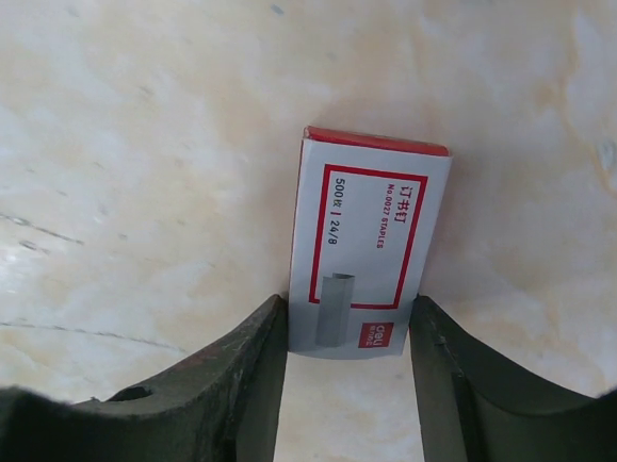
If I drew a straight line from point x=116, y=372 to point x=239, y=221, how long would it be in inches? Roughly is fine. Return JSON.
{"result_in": 3}
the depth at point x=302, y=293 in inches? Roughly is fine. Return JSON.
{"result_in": 5}
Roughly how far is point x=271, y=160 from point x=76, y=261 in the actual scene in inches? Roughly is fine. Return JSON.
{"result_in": 3}
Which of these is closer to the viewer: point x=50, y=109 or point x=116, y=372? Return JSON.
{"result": "point x=50, y=109"}
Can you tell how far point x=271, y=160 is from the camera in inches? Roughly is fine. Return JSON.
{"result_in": 5}
